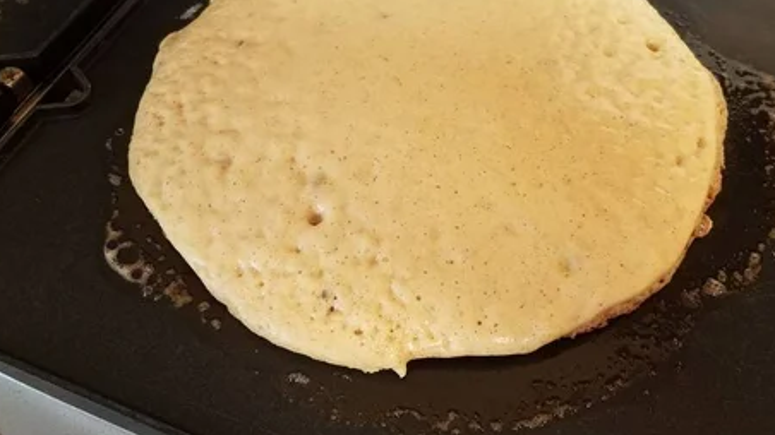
please estimate depth for the pancake seen at (427, 143) Answer: 41.9 centimeters
